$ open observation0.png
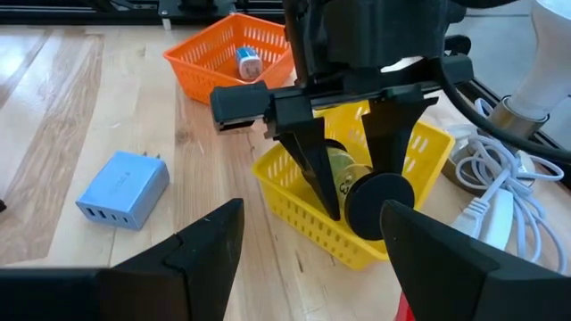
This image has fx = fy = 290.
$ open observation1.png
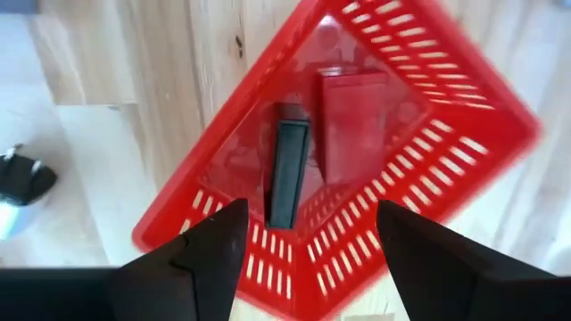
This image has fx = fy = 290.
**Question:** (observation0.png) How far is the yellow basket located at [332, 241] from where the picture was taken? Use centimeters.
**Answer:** around 20.8cm

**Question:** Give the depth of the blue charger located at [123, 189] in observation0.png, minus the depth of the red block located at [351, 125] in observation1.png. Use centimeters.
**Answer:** 6.7cm

